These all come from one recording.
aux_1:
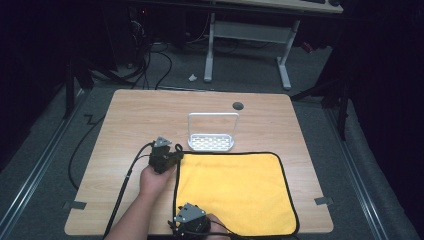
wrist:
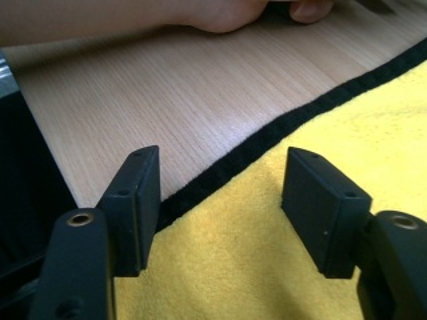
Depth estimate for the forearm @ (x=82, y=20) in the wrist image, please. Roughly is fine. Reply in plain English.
The camera sees the forearm @ (x=82, y=20) in the wrist image at a depth of 13 centimeters.
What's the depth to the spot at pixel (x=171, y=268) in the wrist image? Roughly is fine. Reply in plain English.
Seen from the camera, the spot at pixel (x=171, y=268) in the wrist image lies at a depth of 9 centimeters.
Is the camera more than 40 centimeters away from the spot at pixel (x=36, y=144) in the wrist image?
No.
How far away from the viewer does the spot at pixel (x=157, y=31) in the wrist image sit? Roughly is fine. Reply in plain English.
The distance between the camera and the spot at pixel (x=157, y=31) in the wrist image comes out to 17 centimeters.
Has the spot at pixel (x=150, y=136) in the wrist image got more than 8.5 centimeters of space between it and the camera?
Yes.
